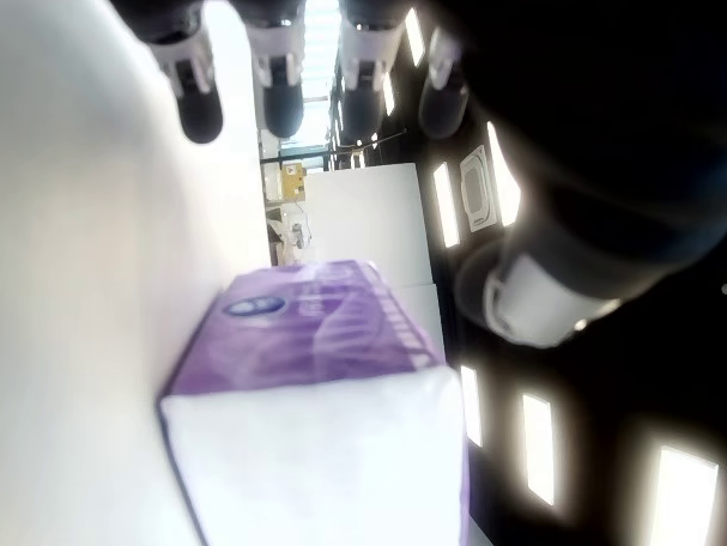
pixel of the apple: not in the image
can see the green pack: no
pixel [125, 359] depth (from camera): 84 millimeters
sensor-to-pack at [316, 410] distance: 94 millimeters
